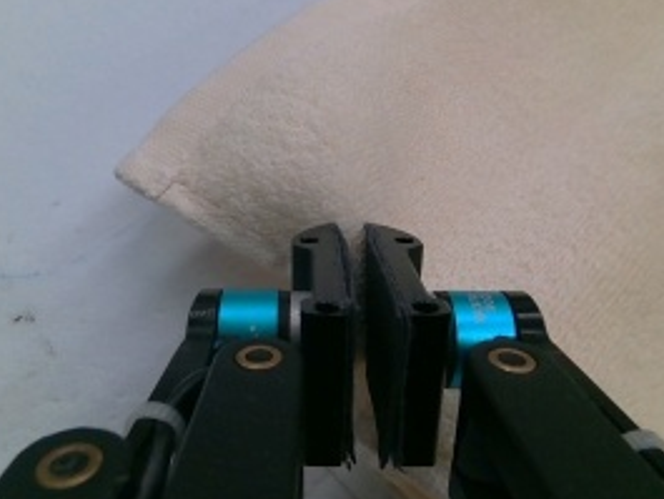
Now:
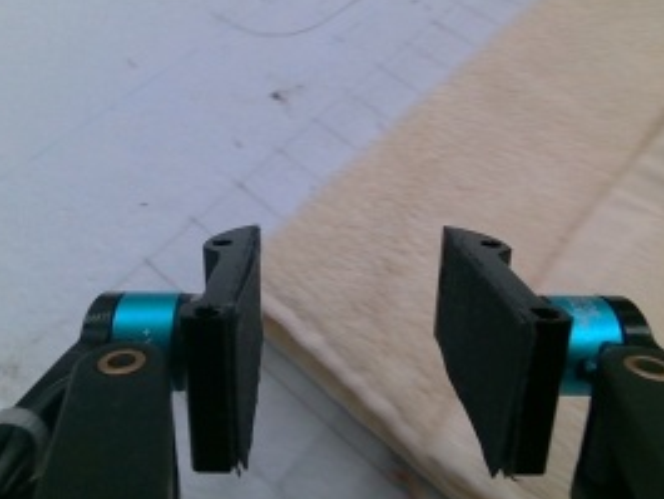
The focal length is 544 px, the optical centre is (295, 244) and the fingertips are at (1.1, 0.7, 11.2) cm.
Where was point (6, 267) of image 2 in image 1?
[87, 388]
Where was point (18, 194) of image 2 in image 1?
[101, 284]
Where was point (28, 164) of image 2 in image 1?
[112, 242]
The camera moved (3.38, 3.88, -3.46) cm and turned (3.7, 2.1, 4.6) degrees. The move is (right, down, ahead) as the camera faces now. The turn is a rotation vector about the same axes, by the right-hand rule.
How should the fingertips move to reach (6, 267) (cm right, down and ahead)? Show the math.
Match in image 1: (87, 388)
Lens distortion: small
Without the rotation = (87, 388) rotated by (-3.7, -2.1, -4.6) degrees = (73, 446)
Parallax in y = 446 − 267 = 179 px
Pixels from centre = 446 − 244 = 202 px
Depth = (focal length × move down − pixels from centre × move ahead) ÷ parallax = (544 × 3.88 − 202 × (-3.46)) ÷ 179 = (2110.72 − (-698.92)) ÷ 179 = 2809.64 ÷ 179 = 15.7 cm
Right of the camera = (x − centre x) × depth ÷ focal length = (6 − 295) × 15.7 ÷ 544 = -8.3 cm
Down from the camera = (y − centre y) × depth ÷ focal length = (267 − 244) × 15.7 ÷ 544 = 0.7 cm
From the fingertips = (right, down, depth) − fingertips = (-8.3, 0.7, 15.7) − (1.1, 0.7, 11.2) = (-9.4, 0.0, 4.5) cm
Would closing now pinch that exact spot? no
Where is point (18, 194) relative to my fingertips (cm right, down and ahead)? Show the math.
Match in image 1: (101, 284)
Lens distortion: small
Without the rotation = (101, 284) rotated by (-3.7, -2.1, -4.6) degrees = (82, 337)
Parallax in y = 337 − 194 = 143 px
Pixels from centre = 337 − 244 = 93 px
Depth = (focal length × move down − pixels from centre × move ahead) ÷ parallax = (544 × 3.88 − 93 × (-3.46)) ÷ 143 = (2110.72 − (-321.78)) ÷ 143 = 2432.5 ÷ 143 = 17.0 cm
Right of the camera = (x − centre x) × depth ÷ focal length = (18 − 295) × 17.0 ÷ 544 = -8.7 cm
Down from the camera = (y − centre y) × depth ÷ focal length = (194 − 244) × 17.0 ÷ 544 = -1.6 cm
From the fingertips = (right, down, depth) − fingertips = (-8.7, -1.6, 17.0) − (1.1, 0.7, 11.2) = (-9.8, -2.3, 5.8) cm
Would closing now pinch that exact spot? no
